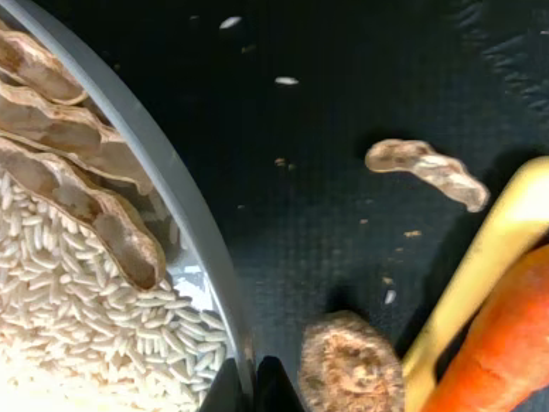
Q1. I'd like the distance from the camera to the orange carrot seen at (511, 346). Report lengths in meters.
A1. 0.161 m

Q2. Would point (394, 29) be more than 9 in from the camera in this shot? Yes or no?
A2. no

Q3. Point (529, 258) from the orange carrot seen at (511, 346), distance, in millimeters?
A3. 31 mm

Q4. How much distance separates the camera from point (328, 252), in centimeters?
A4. 19.2 cm

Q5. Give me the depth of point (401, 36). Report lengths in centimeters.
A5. 16.8 cm

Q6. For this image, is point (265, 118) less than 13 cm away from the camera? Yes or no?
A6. no

